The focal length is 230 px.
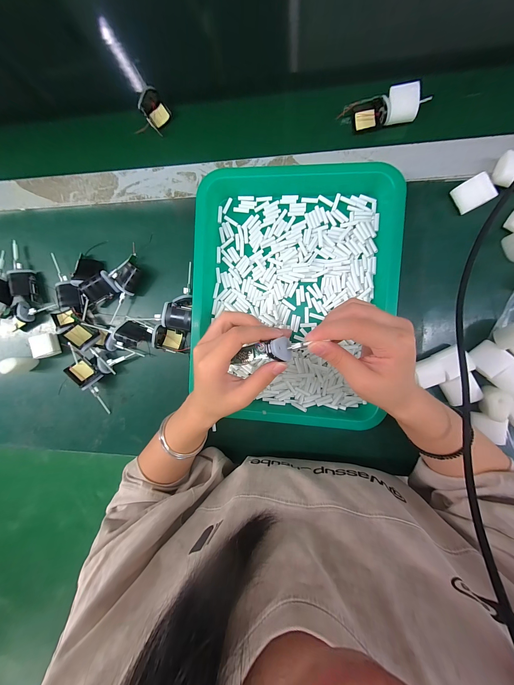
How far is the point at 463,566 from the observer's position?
185mm

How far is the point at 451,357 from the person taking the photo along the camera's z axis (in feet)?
0.984

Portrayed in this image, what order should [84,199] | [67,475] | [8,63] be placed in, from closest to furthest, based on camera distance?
1. [84,199]
2. [8,63]
3. [67,475]

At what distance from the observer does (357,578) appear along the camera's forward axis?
17.0cm

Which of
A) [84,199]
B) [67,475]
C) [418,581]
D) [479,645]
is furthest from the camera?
[67,475]

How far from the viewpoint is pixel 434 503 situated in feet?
0.854

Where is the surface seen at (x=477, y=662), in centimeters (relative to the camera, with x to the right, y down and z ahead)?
(12.8, 18.6, 13.3)

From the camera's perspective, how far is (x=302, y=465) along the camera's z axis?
286 mm

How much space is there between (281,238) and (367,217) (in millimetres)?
115

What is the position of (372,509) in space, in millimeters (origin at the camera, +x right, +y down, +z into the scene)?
(111, 159, 219)

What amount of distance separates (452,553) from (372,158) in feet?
1.443

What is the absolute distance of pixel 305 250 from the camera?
31.4 cm

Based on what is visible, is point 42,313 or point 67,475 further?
point 67,475

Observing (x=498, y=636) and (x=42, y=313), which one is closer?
(x=498, y=636)

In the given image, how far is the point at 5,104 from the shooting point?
23.83 inches

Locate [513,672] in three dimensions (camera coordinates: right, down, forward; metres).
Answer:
(0.143, 0.185, 0.128)

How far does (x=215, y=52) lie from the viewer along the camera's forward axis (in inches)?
28.92

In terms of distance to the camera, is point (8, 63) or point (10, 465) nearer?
point (8, 63)

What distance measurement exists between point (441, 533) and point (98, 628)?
0.287 meters

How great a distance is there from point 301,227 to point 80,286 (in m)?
0.328

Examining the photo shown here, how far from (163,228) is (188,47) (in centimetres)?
82.5

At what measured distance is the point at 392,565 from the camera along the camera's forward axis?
0.585 ft

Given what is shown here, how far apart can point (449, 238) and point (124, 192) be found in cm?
46.8
